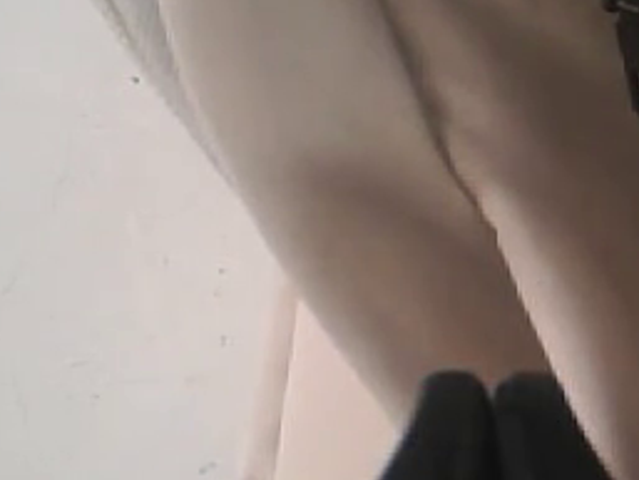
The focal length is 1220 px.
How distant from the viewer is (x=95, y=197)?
31.0 centimetres

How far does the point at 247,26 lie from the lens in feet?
0.440

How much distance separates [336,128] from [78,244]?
0.176 m

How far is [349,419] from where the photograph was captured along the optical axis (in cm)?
24.8

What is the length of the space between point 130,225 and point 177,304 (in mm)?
30

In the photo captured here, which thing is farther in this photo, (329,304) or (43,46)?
(43,46)

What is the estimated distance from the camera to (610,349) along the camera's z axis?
0.135 metres

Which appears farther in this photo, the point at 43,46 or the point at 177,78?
the point at 43,46

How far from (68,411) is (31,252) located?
5.0cm

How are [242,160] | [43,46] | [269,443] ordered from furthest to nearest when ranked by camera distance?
1. [43,46]
2. [269,443]
3. [242,160]

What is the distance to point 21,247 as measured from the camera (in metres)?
0.302

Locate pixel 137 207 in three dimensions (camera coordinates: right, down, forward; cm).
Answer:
(-4.3, -0.8, 30.5)

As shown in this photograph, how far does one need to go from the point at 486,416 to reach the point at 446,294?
0.034 meters

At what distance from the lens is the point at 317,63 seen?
13.4 cm

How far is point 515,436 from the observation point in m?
0.101

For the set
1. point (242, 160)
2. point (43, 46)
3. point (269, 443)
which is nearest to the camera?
point (242, 160)

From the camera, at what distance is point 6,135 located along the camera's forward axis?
332mm

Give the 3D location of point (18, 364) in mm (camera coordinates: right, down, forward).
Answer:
(-64, 26, 278)

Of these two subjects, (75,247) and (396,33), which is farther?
(75,247)

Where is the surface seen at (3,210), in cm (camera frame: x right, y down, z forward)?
(-7.6, -0.8, 31.2)

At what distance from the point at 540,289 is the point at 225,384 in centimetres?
13.9

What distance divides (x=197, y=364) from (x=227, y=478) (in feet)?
0.099

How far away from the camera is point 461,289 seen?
0.138 m
